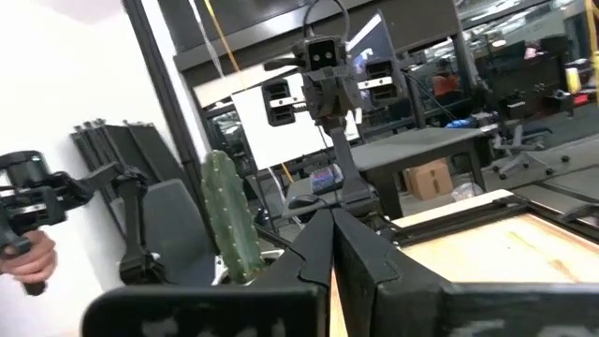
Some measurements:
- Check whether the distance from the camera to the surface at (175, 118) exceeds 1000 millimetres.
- No
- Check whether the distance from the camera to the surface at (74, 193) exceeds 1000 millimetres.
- No
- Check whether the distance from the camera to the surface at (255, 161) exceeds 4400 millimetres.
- No
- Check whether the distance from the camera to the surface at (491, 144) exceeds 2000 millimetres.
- Yes
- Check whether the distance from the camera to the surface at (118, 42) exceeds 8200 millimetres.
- No
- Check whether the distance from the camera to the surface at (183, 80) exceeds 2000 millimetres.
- Yes
